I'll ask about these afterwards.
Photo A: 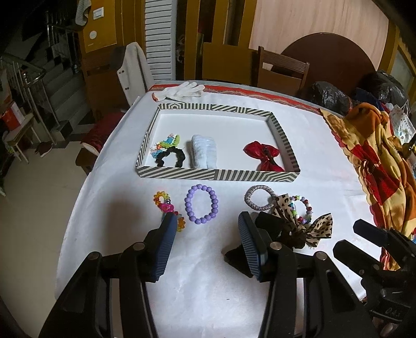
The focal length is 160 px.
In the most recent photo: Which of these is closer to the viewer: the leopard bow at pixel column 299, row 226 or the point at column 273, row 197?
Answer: The leopard bow at pixel column 299, row 226.
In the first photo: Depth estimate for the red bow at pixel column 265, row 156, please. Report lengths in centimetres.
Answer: Approximately 34.3 cm.
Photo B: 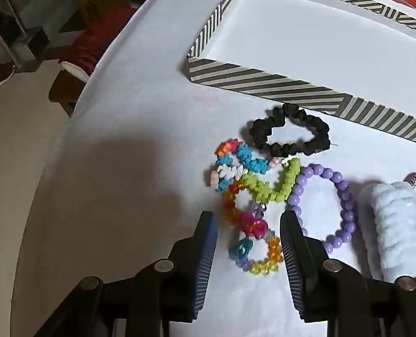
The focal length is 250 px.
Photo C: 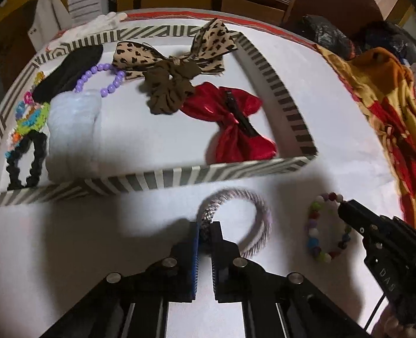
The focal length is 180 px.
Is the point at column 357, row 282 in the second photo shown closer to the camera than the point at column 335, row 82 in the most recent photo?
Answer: Yes.
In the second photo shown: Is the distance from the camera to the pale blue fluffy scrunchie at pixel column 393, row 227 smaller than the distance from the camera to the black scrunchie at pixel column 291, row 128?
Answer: Yes.
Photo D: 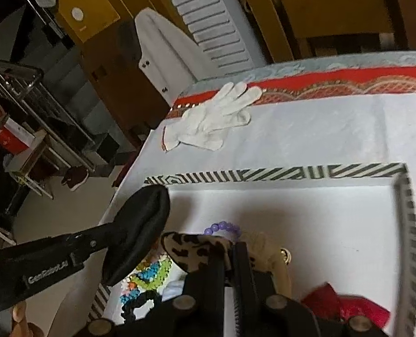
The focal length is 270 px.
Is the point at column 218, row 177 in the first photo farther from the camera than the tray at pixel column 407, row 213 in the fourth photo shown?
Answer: Yes.
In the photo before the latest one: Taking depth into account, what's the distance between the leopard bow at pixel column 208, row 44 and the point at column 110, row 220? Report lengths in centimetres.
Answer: Approximately 20.5 cm.
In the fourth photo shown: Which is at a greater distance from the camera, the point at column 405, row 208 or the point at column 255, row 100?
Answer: The point at column 255, row 100.
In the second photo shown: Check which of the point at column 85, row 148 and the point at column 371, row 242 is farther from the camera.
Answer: The point at column 85, row 148.
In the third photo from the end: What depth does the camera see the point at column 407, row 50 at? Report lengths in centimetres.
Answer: Approximately 25.0 cm.
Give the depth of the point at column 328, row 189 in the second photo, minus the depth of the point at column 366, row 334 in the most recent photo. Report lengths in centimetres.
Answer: 13.6 cm.
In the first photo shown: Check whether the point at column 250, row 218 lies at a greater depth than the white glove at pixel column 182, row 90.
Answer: No.
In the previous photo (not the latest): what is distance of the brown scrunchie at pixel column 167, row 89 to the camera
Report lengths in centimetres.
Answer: Approximately 15.5 cm.
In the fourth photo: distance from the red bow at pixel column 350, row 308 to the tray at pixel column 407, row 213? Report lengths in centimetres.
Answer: Approximately 10.0 cm.
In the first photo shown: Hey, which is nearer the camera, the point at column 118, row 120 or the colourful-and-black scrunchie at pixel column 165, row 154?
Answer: The colourful-and-black scrunchie at pixel column 165, row 154.
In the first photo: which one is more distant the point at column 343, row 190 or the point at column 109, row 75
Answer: The point at column 109, row 75.
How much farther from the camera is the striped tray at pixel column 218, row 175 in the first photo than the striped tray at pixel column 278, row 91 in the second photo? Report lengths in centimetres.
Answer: 7.8 cm.
